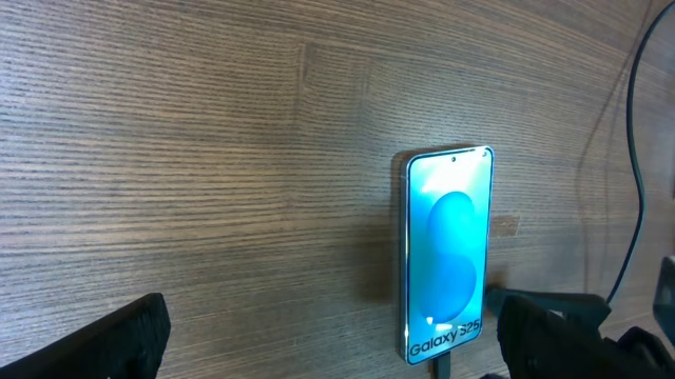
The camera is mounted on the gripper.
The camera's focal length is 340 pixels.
**Would lining up on the phone seen at x=446, y=183 mean heading right? Answer yes or no.**
yes

**How much further along its pointing direction must the tool tip go to reach the level of the phone seen at x=446, y=183? Give it in millimeters. A rough figure will do.**
I'd say 121 millimeters.

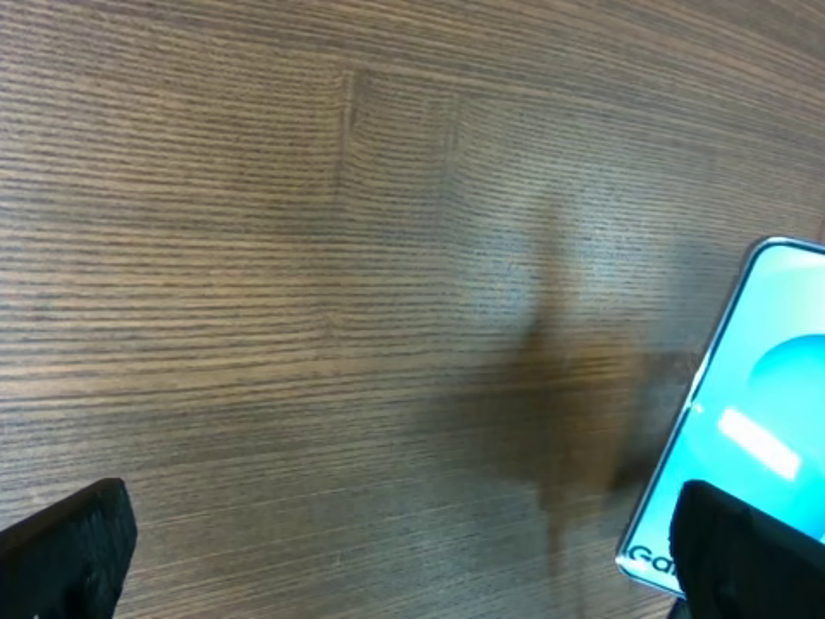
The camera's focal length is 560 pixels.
**Would lining up on the phone seen at x=824, y=380 mean heading right? Answer yes or no.**
yes

**How much further along its pointing direction must the tool tip go to reach the level of the phone seen at x=824, y=380? Give it in millimeters. A rough figure will do.**
I'd say 73 millimeters.

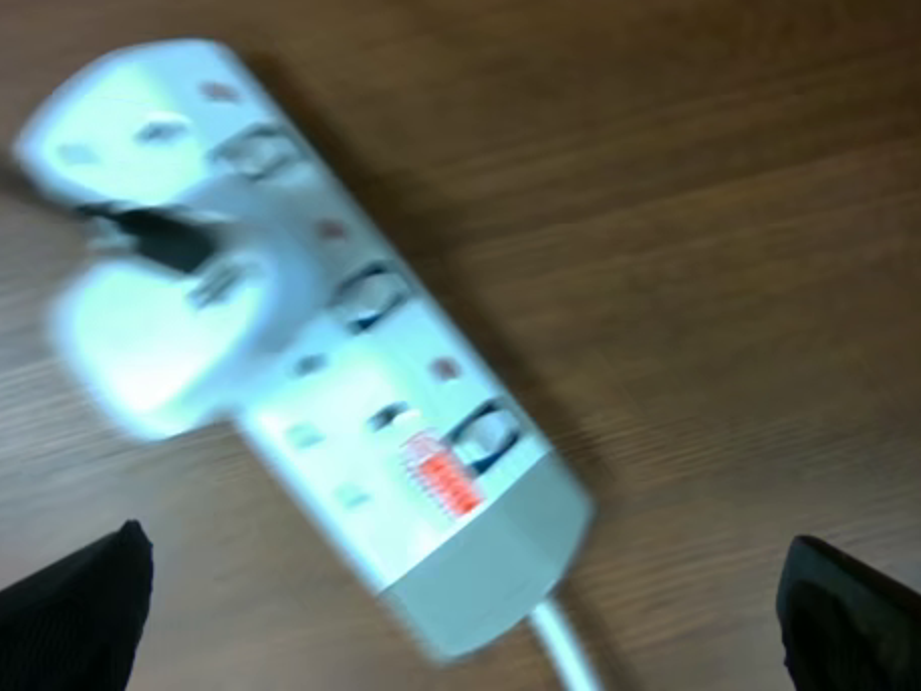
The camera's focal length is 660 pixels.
**Would lining up on the white adapter seen at x=295, y=281 mean heading right? Answer yes or no.**
no

**How much further along its pointing direction must the tool tip go to reach the level of the white adapter seen at x=295, y=281? Give it in millimeters. A rough figure will do.**
I'd say 83 millimeters.

